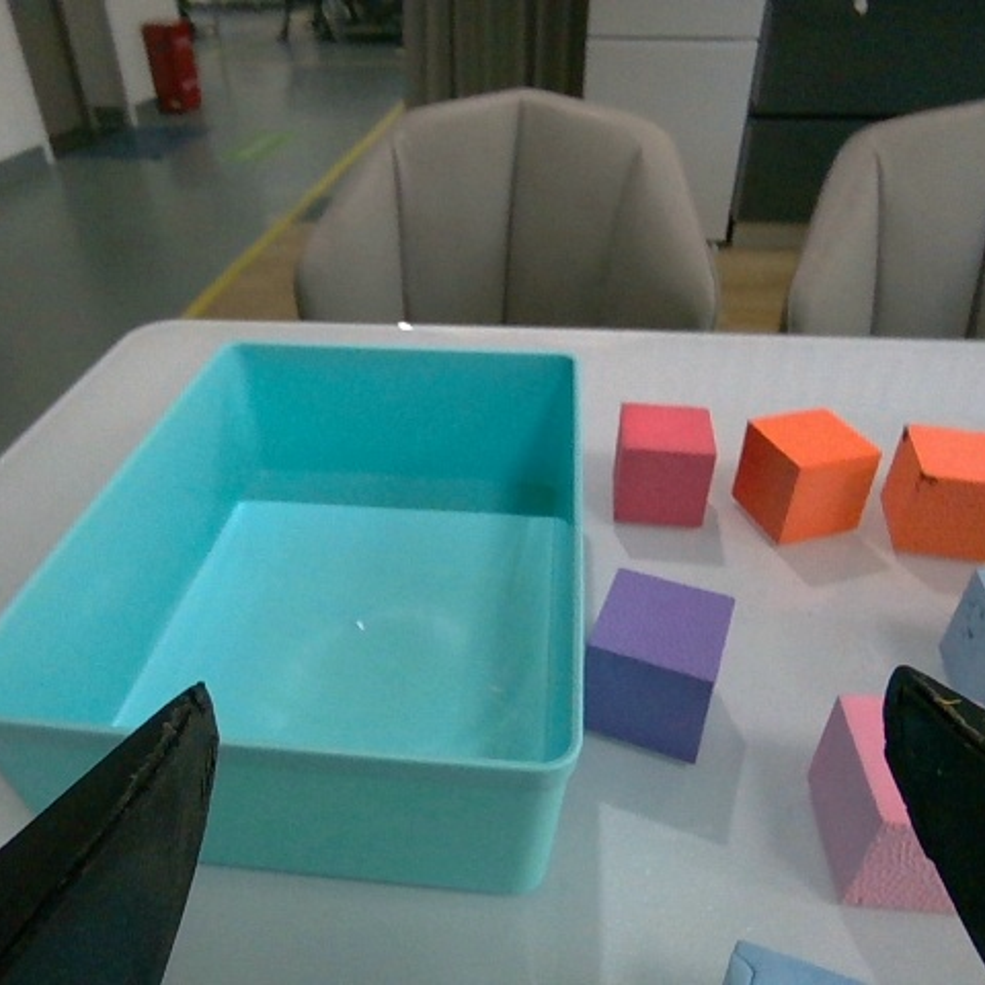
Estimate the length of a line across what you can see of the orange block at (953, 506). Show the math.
Physical size ≈ 8.0 cm
Endpoints: (947, 557), (962, 431)
Size in pixels = √((962 - 947)² + (557 - 431)²) = 127 px
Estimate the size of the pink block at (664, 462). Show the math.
Physical size ≈ 7.9 cm
Endpoints: (660, 524), (669, 405)
Size in pixels = √((669 - 660)² + (524 - 405)²) = 119 px
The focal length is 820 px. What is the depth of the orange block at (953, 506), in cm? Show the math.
Distance from the camera = focal length · physical size / size in pixels = 820 · 8.0 / 127 = 51.7 cm
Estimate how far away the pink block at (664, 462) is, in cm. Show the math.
Distance from the camera = focal length · physical size / size in pixels = 820 · 7.9 / 119 = 54.4 cm
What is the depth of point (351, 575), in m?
0.507
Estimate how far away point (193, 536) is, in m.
0.501
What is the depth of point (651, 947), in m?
0.324
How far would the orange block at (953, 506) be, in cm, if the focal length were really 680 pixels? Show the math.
Distance from the camera = focal length · physical size / size in pixels = 680 · 8.0 / 127 = 42.8 cm
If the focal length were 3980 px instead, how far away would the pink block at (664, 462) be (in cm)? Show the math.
Distance from the camera = focal length · physical size / size in pixels = 3980 · 7.9 / 119 = 264.2 cm
